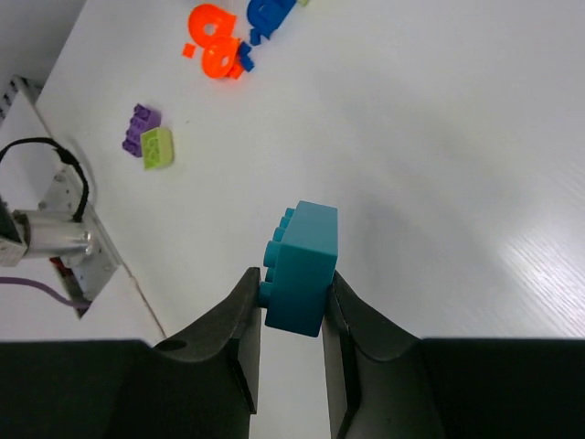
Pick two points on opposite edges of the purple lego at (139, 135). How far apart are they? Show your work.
True size ≈ 6.1 cm
Edge pixels: (132, 154), (150, 109)
Apparent size = √((150 − 132)² + (154 − 109)²) = 48 px
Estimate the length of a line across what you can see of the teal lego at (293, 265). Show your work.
True size ≈ 2.5 cm
Edge pixels: (264, 259), (333, 274)
Apparent size = √((333 − 264)² + (274 − 259)²) = 71 px
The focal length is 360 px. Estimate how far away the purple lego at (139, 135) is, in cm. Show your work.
Distance from the camera = focal length × true size / apparent size = 360 × 6.1 / 48 = 45.8 cm
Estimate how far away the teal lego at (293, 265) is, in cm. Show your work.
Distance from the camera = focal length × true size / apparent size = 360 × 2.5 / 71 = 12.7 cm
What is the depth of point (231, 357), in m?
0.070
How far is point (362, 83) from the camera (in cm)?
33.5
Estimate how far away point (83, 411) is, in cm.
3.0
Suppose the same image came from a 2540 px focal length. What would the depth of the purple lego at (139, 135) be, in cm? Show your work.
Distance from the camera = focal length × true size / apparent size = 2540 × 6.1 / 48 = 322.8 cm
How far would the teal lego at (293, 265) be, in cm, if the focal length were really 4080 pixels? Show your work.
Distance from the camera = focal length × true size / apparent size = 4080 × 2.5 / 71 = 143.7 cm
